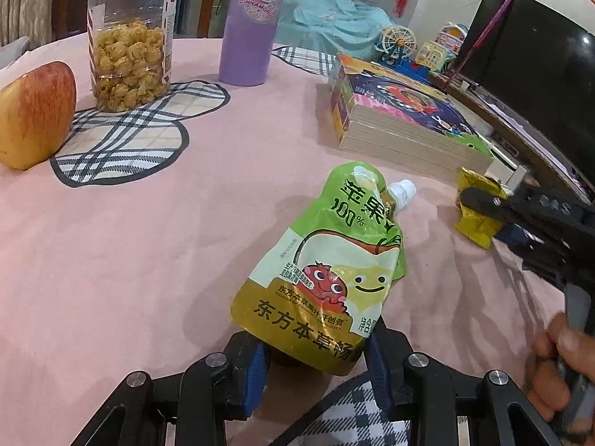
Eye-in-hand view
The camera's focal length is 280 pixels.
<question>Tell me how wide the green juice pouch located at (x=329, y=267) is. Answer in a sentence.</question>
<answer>The real-world width of the green juice pouch located at (x=329, y=267) is close to 4.9 cm.</answer>
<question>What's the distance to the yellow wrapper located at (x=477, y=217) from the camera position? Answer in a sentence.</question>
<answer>The yellow wrapper located at (x=477, y=217) sits 19.2 cm from the camera.</answer>
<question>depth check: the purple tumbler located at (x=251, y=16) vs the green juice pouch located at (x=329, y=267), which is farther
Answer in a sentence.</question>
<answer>Between the purple tumbler located at (x=251, y=16) and the green juice pouch located at (x=329, y=267), the greater distance from the camera belongs to the purple tumbler.</answer>
